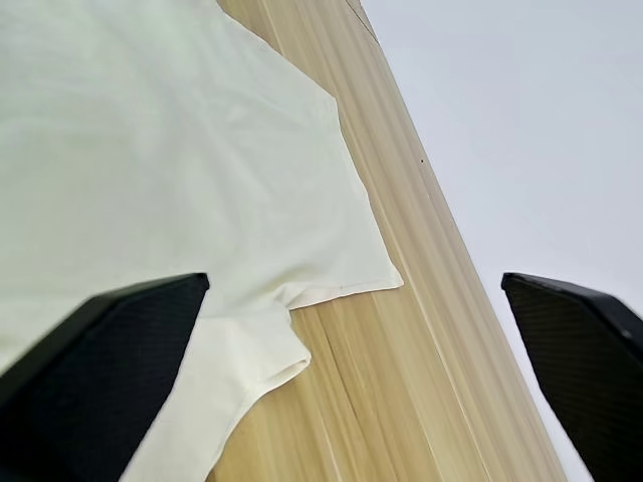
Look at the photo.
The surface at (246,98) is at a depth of 296 mm.
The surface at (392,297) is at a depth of 349 mm.
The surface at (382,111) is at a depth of 562 mm.
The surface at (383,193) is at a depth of 439 mm.
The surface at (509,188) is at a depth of 612 mm.
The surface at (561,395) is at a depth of 70 mm.
